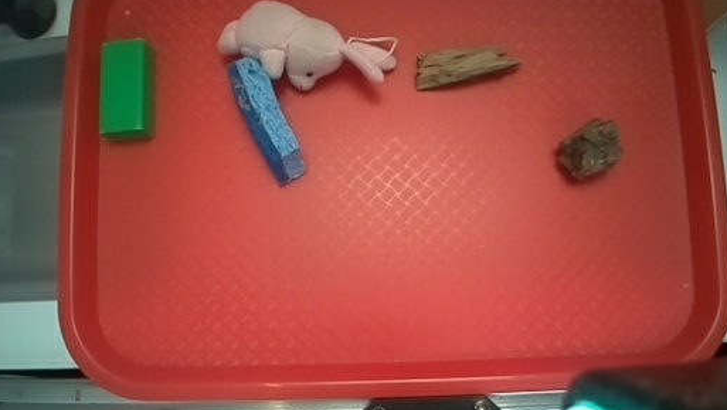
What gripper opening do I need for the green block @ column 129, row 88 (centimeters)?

4 cm or so.

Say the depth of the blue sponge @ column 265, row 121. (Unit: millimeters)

The camera is 291 mm from the blue sponge @ column 265, row 121.

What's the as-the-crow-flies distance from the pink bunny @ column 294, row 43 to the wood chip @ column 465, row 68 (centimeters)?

That's roughly 11 cm.

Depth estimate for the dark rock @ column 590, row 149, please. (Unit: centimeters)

The dark rock @ column 590, row 149 sits about 30 cm away.

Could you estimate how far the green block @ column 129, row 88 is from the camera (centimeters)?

Somewhere near 30 cm.

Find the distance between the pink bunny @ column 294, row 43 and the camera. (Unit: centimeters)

It's 29 cm away.

